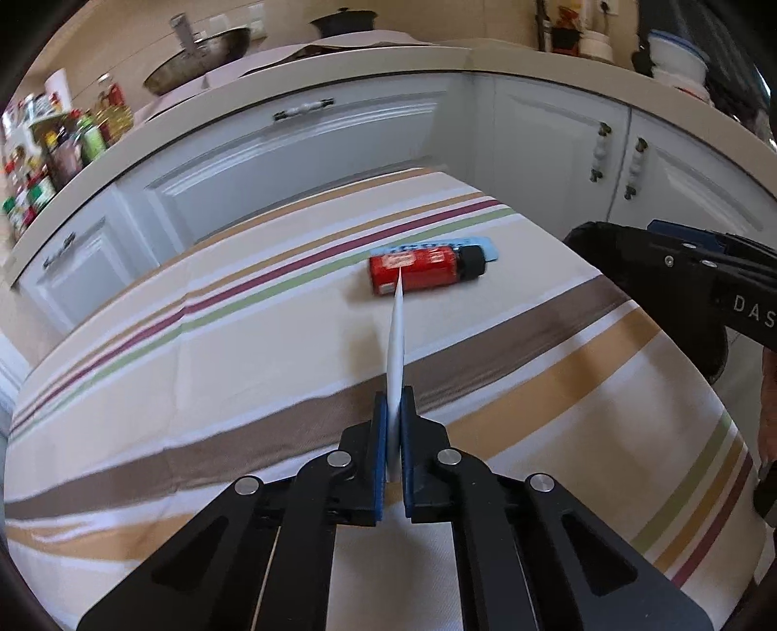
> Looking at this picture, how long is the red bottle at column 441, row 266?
70 millimeters
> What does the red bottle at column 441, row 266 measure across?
23 millimeters
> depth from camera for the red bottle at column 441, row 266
170 millimeters
